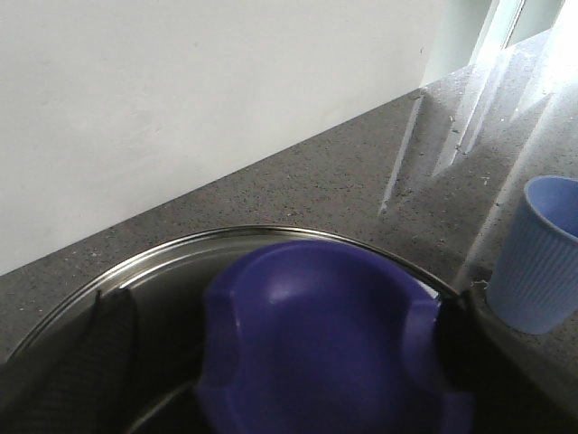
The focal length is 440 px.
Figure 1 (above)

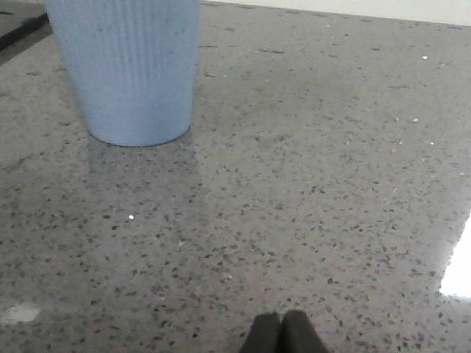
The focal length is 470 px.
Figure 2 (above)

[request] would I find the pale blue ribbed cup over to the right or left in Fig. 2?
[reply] left
